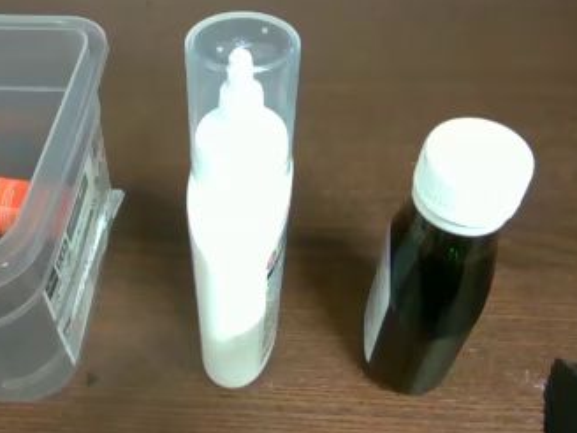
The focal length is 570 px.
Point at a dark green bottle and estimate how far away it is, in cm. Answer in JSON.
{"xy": [474, 169], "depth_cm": 15.4}
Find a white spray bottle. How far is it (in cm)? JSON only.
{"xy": [243, 44], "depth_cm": 14.9}
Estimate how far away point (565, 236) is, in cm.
27.8
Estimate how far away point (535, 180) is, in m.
0.304
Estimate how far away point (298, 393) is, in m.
0.226
